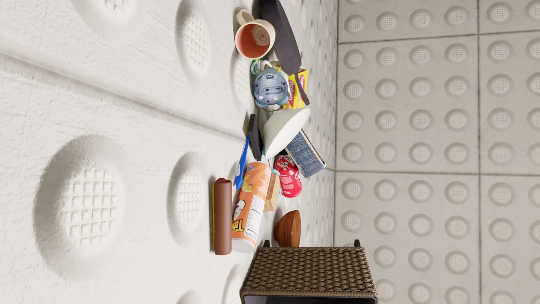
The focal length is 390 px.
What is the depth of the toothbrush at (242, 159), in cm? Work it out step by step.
Edge pixels: (249, 137), (236, 189)
Physical size across the line of sight ≈ 12.8 cm
Size in pixels = sqrt((249 - 236)^2 + (189 - 137)^2) = 54 px
Depth = focal length * physical size / size in pixels = 390 * 12.8 / 54 = 92.4 cm
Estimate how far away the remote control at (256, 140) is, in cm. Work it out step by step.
Edge pixels: (250, 115), (260, 161)
Physical size across the line of sight ≈ 12.1 cm
Size in pixels = sqrt((260 - 250)^2 + (161 - 115)^2) = 47 px
Depth = focal length * physical size / size in pixels = 390 * 12.1 / 47 = 100.4 cm
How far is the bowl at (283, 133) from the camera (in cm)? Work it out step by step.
Edge pixels: (306, 107), (265, 157)
Physical size across the line of sight ≈ 17.5 cm
Size in pixels = sqrt((306 - 265)^2 + (157 - 107)^2) = 65 px
Depth = focal length * physical size / size in pixels = 390 * 17.5 / 65 = 105.0 cm
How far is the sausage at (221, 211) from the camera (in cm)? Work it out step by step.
Edge pixels: (222, 177), (222, 255)
Physical size across the line of sight ≈ 15.3 cm
Size in pixels = 255 - 177 = 78 px
Depth = focal length * physical size / size in pixels = 390 * 15.3 / 78 = 76.5 cm
